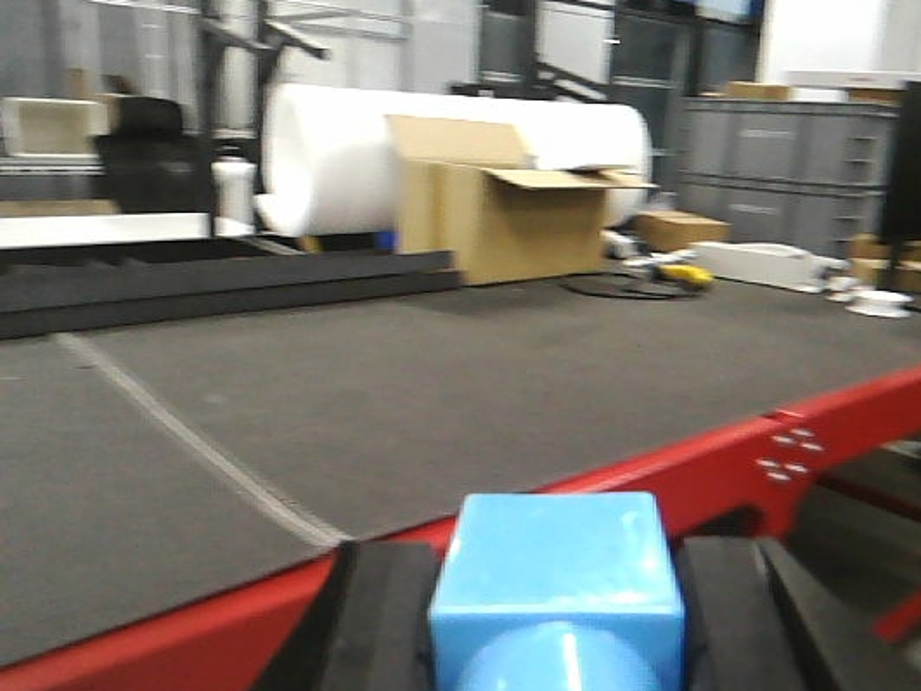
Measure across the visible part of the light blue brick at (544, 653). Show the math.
Real span ≈ 2.9 cm
Endpoints: (434, 656), (686, 651)
Apparent span = √((686 - 434)² + (656 - 651)²) = 252 px
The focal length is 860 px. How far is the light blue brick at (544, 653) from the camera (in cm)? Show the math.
Distance from the camera = focal length · real span / apparent span = 860 · 2.9 / 252 = 9.9 cm
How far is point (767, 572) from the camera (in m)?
0.108
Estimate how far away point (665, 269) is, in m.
1.964
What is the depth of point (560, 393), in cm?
114.1
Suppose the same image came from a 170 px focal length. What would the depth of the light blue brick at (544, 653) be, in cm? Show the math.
Distance from the camera = focal length · real span / apparent span = 170 · 2.9 / 252 = 2.0 cm
